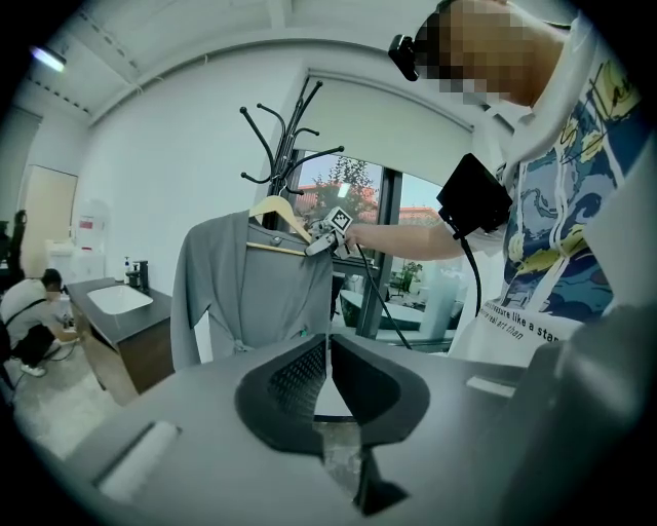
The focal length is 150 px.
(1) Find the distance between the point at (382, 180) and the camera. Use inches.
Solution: 37.7 inches
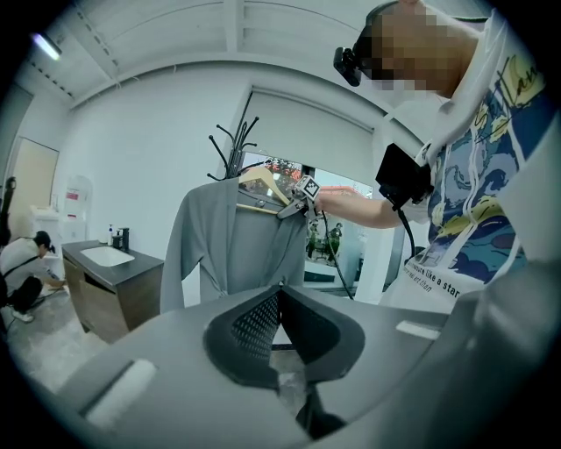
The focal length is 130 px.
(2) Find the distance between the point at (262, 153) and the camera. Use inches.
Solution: 43.2 inches
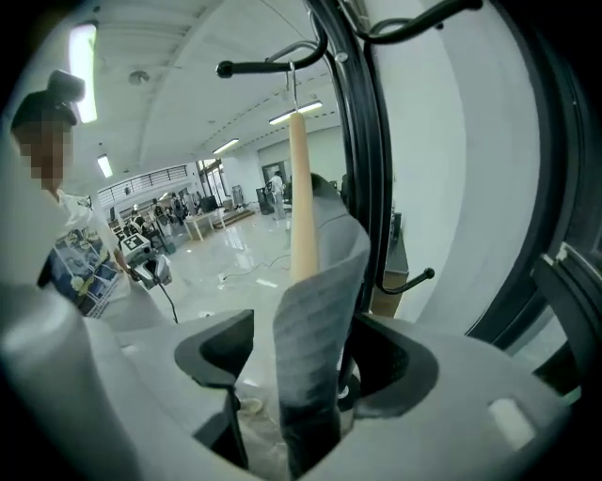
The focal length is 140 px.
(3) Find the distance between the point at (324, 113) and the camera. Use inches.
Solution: 126.5 inches
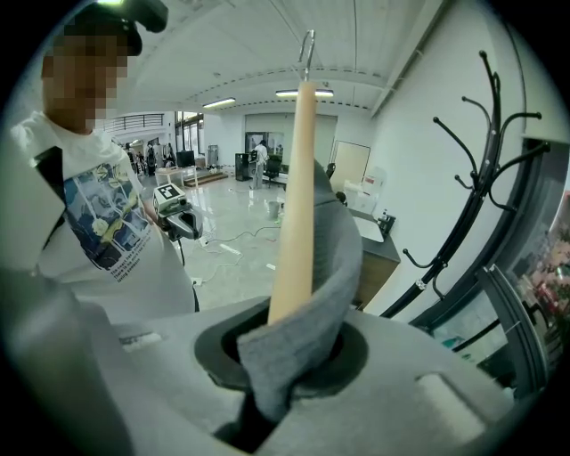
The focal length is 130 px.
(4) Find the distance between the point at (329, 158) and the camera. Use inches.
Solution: 155.9 inches
